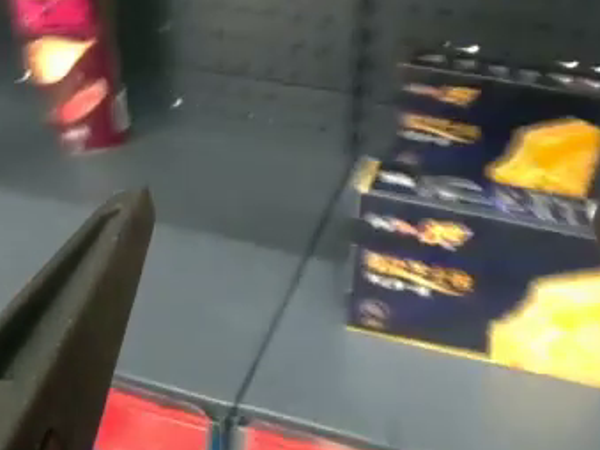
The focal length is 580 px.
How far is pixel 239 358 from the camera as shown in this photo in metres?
0.340

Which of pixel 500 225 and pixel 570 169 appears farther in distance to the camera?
pixel 570 169

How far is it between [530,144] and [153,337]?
290 mm

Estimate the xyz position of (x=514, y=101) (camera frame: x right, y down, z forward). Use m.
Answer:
(0.153, -0.088, 0.401)

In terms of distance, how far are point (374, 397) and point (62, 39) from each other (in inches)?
14.13

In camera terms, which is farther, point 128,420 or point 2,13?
point 2,13

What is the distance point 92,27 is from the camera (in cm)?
46.5

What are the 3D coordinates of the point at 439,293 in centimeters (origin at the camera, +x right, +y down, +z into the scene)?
(7.7, 3.7, 31.4)

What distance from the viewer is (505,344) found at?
32.0cm

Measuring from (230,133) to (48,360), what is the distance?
467 millimetres

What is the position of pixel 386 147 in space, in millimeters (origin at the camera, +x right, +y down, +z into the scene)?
(75, -66, 492)

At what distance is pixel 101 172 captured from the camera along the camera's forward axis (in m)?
0.490

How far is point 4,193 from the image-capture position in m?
0.467

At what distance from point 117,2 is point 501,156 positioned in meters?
0.352

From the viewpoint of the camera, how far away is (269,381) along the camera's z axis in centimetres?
32.6

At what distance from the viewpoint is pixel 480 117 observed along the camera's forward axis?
0.415m

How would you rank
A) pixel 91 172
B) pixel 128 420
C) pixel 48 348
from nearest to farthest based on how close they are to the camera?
pixel 48 348 → pixel 128 420 → pixel 91 172

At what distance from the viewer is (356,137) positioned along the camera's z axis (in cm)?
49.8

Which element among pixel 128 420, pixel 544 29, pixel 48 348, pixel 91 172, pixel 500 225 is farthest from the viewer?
pixel 91 172

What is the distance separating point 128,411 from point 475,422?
0.192 meters

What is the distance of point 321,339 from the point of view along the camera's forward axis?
1.143 ft

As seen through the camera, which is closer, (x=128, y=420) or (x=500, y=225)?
(x=500, y=225)

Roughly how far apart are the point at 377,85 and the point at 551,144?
0.144 metres
